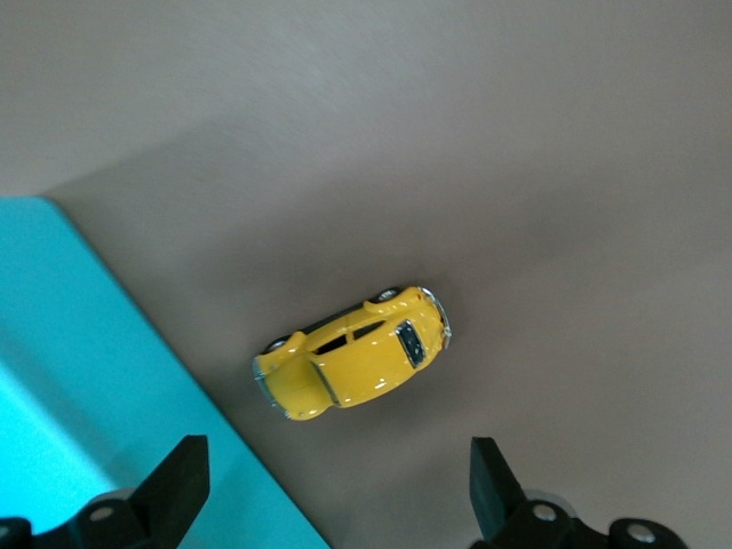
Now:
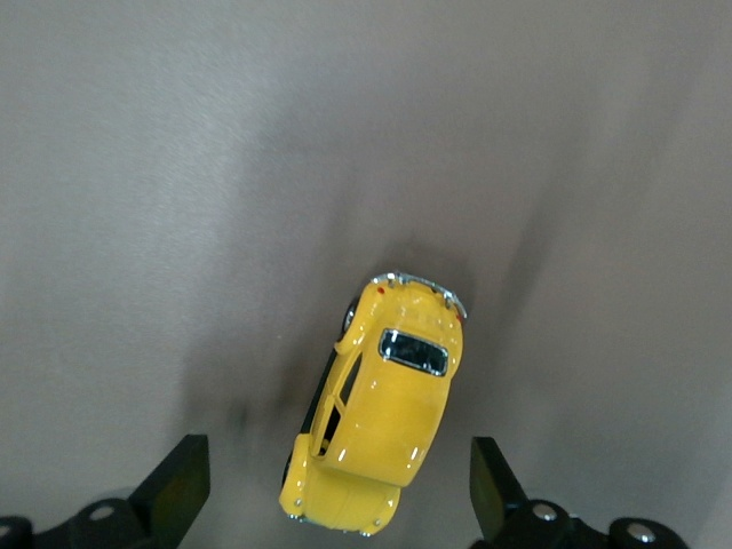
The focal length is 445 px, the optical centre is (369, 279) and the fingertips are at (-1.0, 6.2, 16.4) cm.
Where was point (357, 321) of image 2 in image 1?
[393, 302]
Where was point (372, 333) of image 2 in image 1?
[398, 315]
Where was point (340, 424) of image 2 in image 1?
[342, 348]
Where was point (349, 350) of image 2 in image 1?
[375, 313]
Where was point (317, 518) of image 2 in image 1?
[271, 385]
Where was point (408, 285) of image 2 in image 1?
[433, 306]
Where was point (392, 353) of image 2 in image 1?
[400, 332]
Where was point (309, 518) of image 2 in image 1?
[267, 381]
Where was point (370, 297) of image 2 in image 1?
[410, 295]
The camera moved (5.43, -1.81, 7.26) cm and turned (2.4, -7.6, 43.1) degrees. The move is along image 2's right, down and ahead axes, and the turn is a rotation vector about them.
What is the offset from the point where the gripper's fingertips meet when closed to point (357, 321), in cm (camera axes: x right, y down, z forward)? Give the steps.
In image 1: (393, 302)
Lens distortion: small
With the camera's turn undone = (393, 302) rotated by (-2.4, 7.6, -43.1) degrees = (464, 275)
Shift in x = 464 - 357 = 107 px
Pixels from centre = 464 - 369 = 95 px
Depth = (focal length * move right - pixels from centre * move ahead) / shift = (445 * 5.43 - 95 * 7.26) / 107 = (2416.35 - 689.7) / 107 = 1726.65 / 107 = 16.1 cm
Right of the camera = (x - centre x) * depth / focal length = (357 - 369) * 16.1 / 445 = -0.4 cm
Down from the camera = (y - centre y) * depth / focal length = (321 - 279) * 16.1 / 445 = 1.5 cm
From the fingertips = (right, down, depth) - fingertips = (-0.4, 1.5, 16.1) - (-1.0, 6.2, 16.4) = (0.6, -4.7, -0.3) cm
Would the fingertips close on that exact spot? no
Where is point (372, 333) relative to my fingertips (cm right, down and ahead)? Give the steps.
In image 1: (398, 315)
Lens distortion: small
With the camera's turn undone = (398, 315) rotated by (-2.4, 7.6, -43.1) degrees = (477, 281)
Shift in x = 477 - 372 = 105 px
Pixels from centre = 477 - 369 = 108 px
Depth = (focal length * move right - pixels from centre * move ahead) / shift = (445 * 5.43 - 108 * 7.26) / 105 = (2416.35 - 784.08) / 105 = 1632.27 / 105 = 15.5 cm
Right of the camera = (x - centre x) * depth / focal length = (372 - 369) * 15.5 / 445 = 0.1 cm
Down from the camera = (y - centre y) * depth / focal length = (333 - 279) * 15.5 / 445 = 1.9 cm
From the fingertips = (right, down, depth) - fingertips = (0.1, 1.9, 15.5) - (-1.0, 6.2, 16.4) = (1.1, -4.3, -0.9) cm
Would the fingertips close on that exact spot? no
